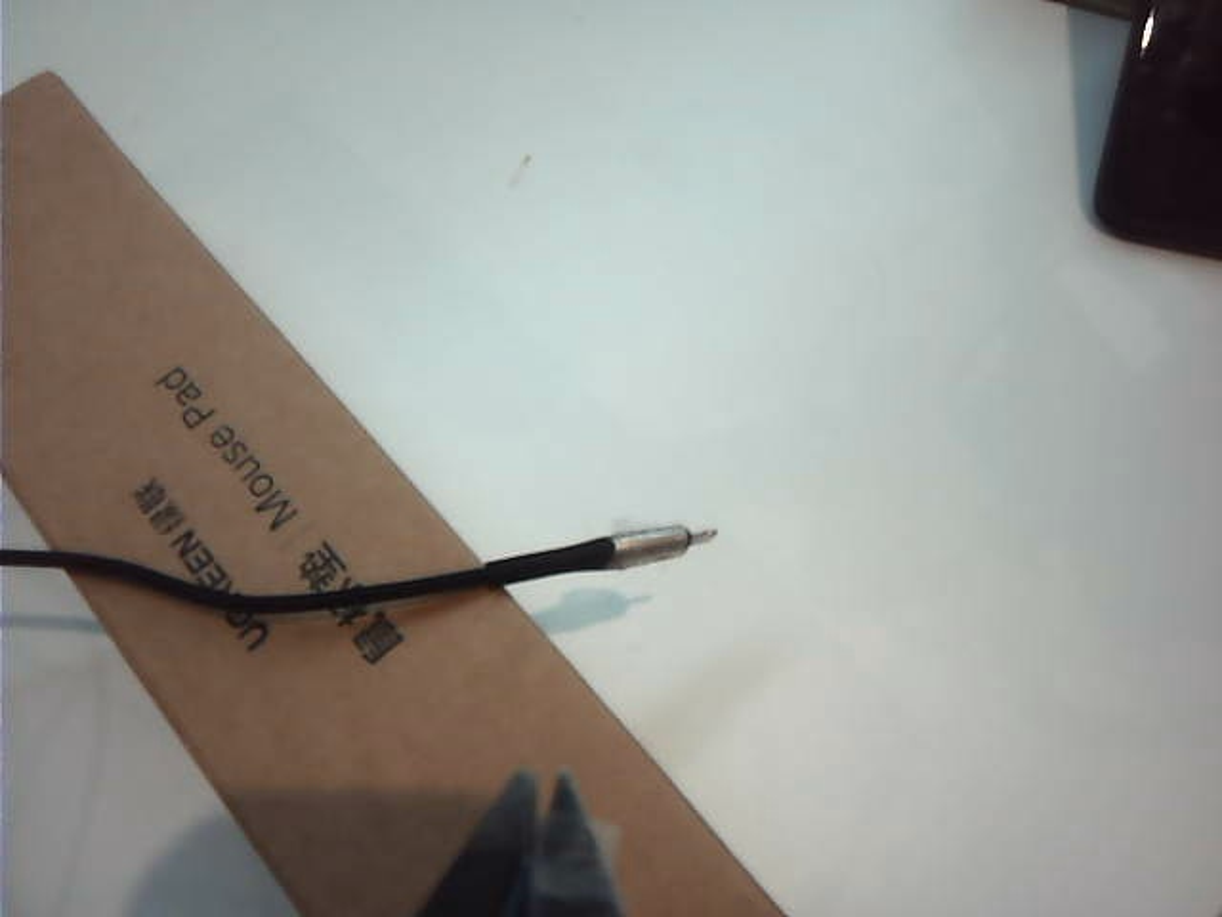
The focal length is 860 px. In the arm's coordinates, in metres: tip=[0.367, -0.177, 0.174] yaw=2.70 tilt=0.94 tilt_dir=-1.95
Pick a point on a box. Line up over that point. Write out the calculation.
Box: at (230, 440)
Where the gripper would land: (604, 833)
Offset right in the picture ~ -0.086 m
Offset up in the picture ~ 0.079 m
Picture right, in the arm's axes = (cos(yaw), sin(yaw)) = (cos(2.70), sin(2.70)) = (-0.904, 0.427)
Picture up, in the arm's axes = (-sin(yaw), cos(yaw)) = (-0.427, -0.904)
Move = offset right * picture right + offset up * picture up = -0.086 * (-0.904, 0.427) + 0.079 * (-0.427, -0.904) = (0.044, -0.108) m
New position = tip + move = (0.367, -0.177) + (0.044, -0.108) = (0.411, -0.285) m
Length of the move = sqrt(0.044**2 + (-0.108)**2) = 0.117 m
Already lined up (within 0.02 m)? 0.117 >= 0.02, so no
